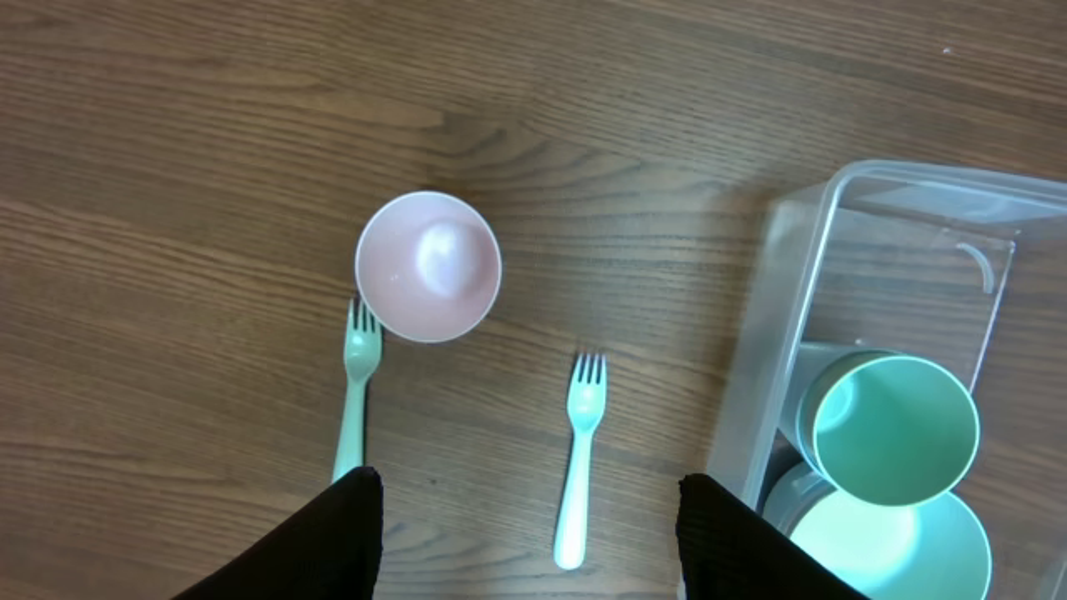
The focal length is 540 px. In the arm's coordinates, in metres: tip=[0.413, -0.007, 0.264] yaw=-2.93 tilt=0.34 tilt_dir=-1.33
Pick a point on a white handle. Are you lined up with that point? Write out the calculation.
White handle: at (569, 552)
Spot straight below the gripper: (537, 304)
Error right in the image ~ 0.025 m
Error up in the image ~ -0.176 m
Image right, in the arm's axes = (cos(yaw), sin(yaw)) = (cos(-2.93), sin(-2.93)) = (-0.978, -0.210)
Image up, in the arm's axes = (-sin(yaw), cos(yaw)) = (0.210, -0.978)
Move = error right * image right + error up * image up = 0.025 * (-0.978, -0.210) + (-0.176) * (0.210, -0.978) = (-0.061, 0.167) m
Target = tip + move = (0.413, -0.007) + (-0.061, 0.167) = (0.352, 0.160) m
Distance to move = sqrt((-0.061)**2 + 0.167**2) = 0.178 m
Lined up (within 0.02 m)? 0.178 >= 0.02, so no
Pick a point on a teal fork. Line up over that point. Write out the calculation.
Teal fork: at (360, 374)
Spot straight below the gripper: (537, 304)
Error right in the image ~ -0.119 m
Error up in the image ~ -0.048 m
Image right, in the arm's axes = (cos(yaw), sin(yaw)) = (cos(-2.93), sin(-2.93)) = (-0.978, -0.210)
Image up, in the arm's axes = (-sin(yaw), cos(yaw)) = (0.210, -0.978)
Move = error right * image right + error up * image up = -0.119 * (-0.978, -0.210) + (-0.048) * (0.210, -0.978) = (0.106, 0.072) m
Target = tip + move = (0.413, -0.007) + (0.106, 0.072) = (0.519, 0.065) m
Distance to move = sqrt(0.106**2 + 0.072**2) = 0.128 m
Lined up before the move (within 0.02 m)? 0.128 >= 0.02, so no
